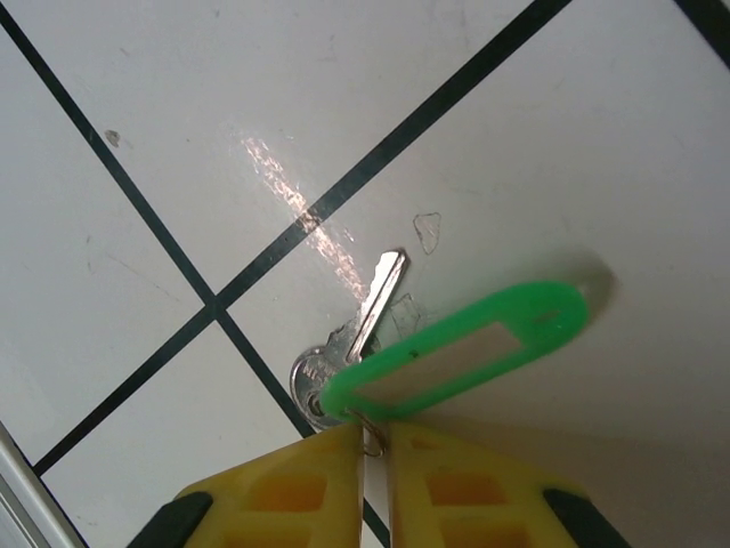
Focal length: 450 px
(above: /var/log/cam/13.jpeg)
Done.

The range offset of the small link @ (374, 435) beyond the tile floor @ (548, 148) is 2.0 centimeters.
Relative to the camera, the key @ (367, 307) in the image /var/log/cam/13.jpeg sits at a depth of 8.9 centimeters.
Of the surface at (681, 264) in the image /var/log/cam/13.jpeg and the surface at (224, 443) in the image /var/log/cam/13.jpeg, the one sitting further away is the surface at (224, 443) in the image /var/log/cam/13.jpeg.
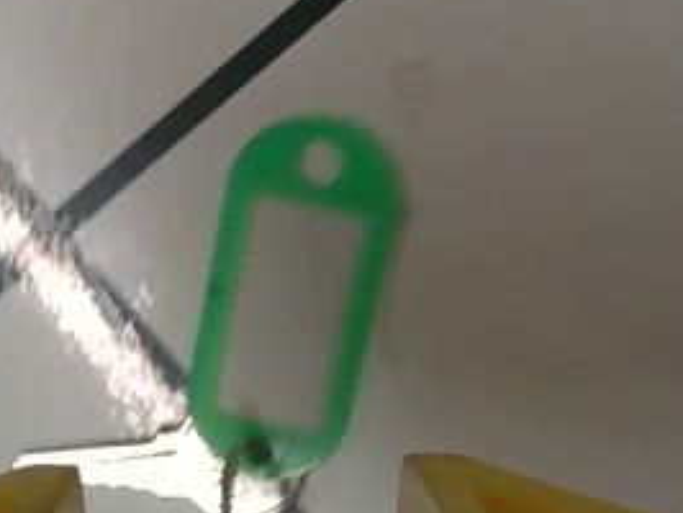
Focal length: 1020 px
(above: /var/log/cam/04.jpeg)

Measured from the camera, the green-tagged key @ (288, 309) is 13.7 centimeters away.
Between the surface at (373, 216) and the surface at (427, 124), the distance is 1.4 centimeters.
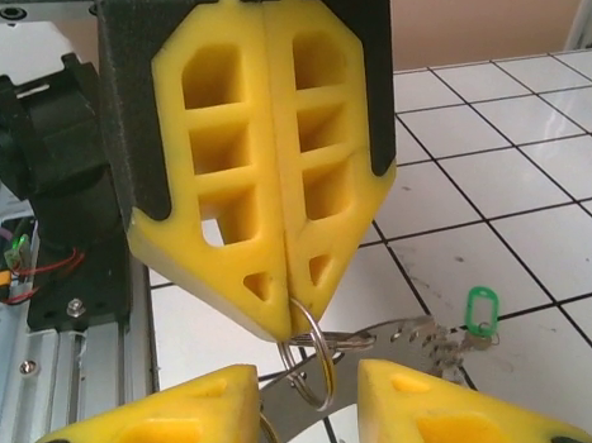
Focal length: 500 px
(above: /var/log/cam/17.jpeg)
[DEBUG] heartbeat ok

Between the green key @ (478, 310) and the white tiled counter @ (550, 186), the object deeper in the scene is the white tiled counter.
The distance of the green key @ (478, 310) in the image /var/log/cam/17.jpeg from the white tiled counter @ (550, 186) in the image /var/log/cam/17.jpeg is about 19.2 centimeters.
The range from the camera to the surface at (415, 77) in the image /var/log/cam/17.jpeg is 67.1 centimeters.
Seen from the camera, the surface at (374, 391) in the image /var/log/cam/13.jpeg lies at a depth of 9.1 centimeters.
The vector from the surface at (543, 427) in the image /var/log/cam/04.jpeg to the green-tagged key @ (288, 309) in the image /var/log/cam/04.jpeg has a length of 3.6 centimeters.
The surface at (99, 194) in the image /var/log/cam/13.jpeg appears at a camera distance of 10.8 centimeters.
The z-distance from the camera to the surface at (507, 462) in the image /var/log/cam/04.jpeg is 14.1 centimeters.
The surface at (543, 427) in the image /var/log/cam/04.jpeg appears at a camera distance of 14.0 centimeters.
